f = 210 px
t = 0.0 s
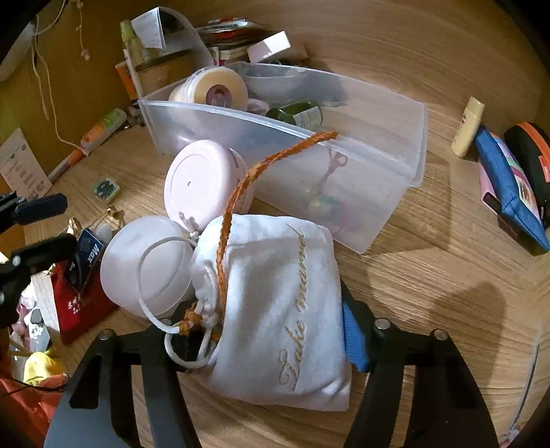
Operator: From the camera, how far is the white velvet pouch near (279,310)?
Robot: 8 centimeters
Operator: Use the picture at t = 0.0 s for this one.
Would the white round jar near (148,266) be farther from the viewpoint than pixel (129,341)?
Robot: Yes
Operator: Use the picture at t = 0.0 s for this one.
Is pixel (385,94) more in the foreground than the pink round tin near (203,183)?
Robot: No
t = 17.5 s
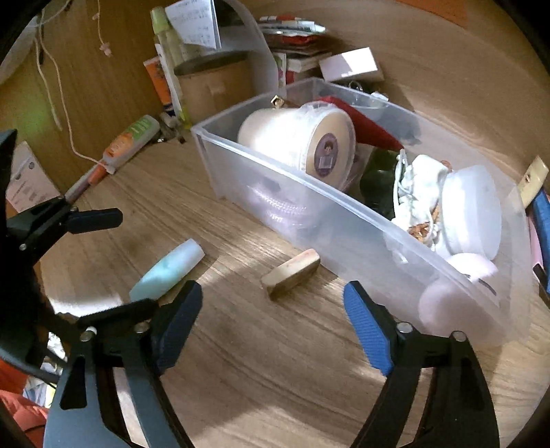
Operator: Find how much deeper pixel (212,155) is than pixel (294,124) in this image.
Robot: 3 centimeters
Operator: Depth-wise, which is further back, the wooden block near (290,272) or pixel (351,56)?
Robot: Pixel (351,56)
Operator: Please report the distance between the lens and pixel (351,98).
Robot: 19 centimeters
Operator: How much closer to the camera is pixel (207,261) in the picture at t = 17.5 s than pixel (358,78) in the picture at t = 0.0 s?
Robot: 10 centimeters
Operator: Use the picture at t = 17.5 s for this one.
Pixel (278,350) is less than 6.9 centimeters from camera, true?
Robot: No
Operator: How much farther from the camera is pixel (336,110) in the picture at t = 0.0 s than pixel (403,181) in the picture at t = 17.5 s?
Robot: 9 centimeters
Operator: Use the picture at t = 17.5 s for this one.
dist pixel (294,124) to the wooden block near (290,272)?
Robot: 9 centimeters
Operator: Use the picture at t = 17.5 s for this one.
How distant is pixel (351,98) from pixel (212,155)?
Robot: 16 centimeters
